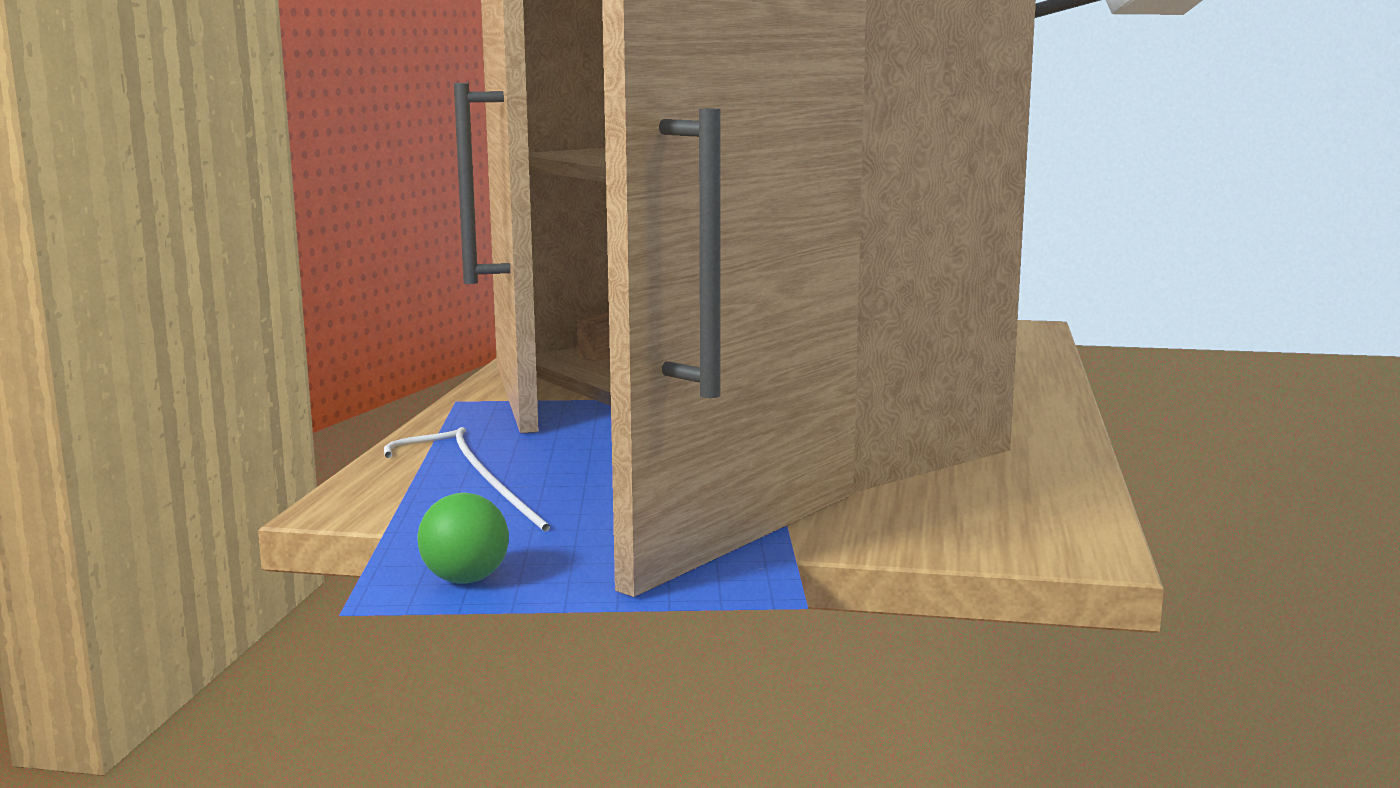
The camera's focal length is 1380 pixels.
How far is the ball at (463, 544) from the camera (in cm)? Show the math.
Physical span ≈ 4.9 cm
Edges: (463, 493), (463, 583)
Span in the image = 583 - 493 = 90 px
Distance = focal length * physical span / span in the image = 1380 * 4.9 / 90 = 75.1 cm
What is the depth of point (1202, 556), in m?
3.240
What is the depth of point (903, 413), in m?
0.934
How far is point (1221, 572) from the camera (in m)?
3.146
